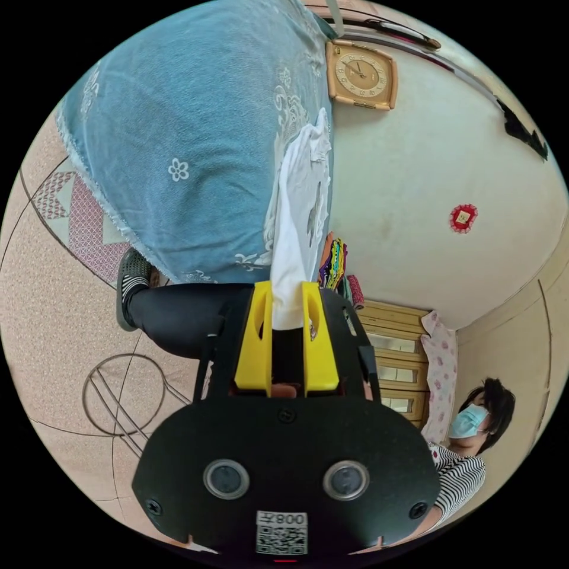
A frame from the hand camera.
### For the spot at pixel (x=250, y=253) and the spot at pixel (x=408, y=272), whose distance to the camera is larger?
The spot at pixel (x=408, y=272).

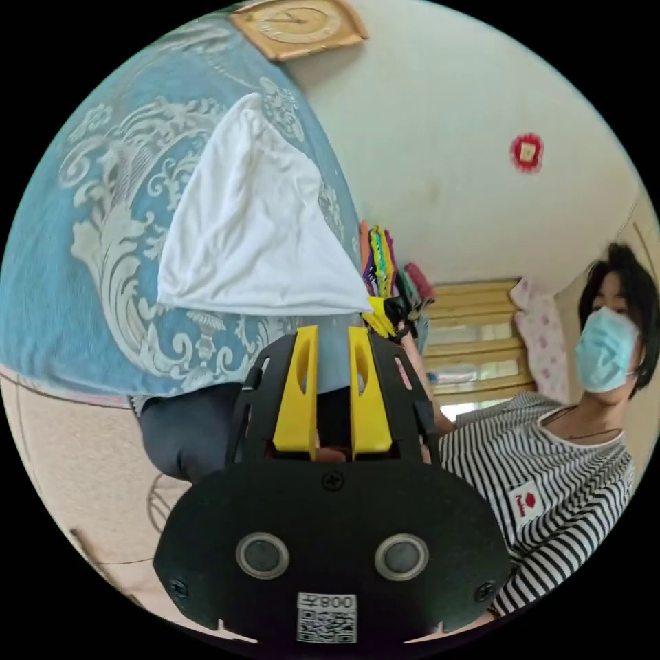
### For the spot at pixel (x=453, y=324) and the spot at pixel (x=366, y=190), whose distance to the camera is larger?
The spot at pixel (x=453, y=324).

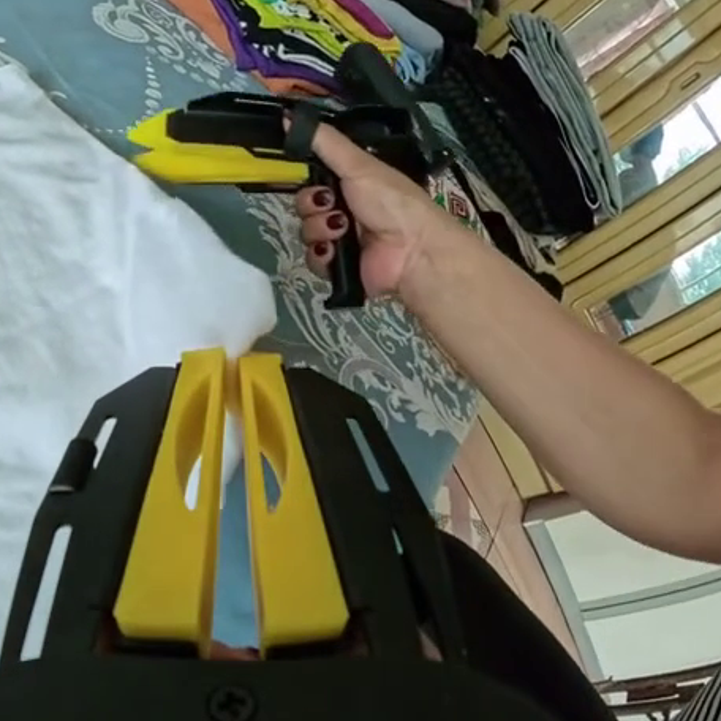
### For the spot at pixel (x=573, y=190) and the spot at pixel (x=83, y=620), whose distance to the camera is larger?
The spot at pixel (x=573, y=190).

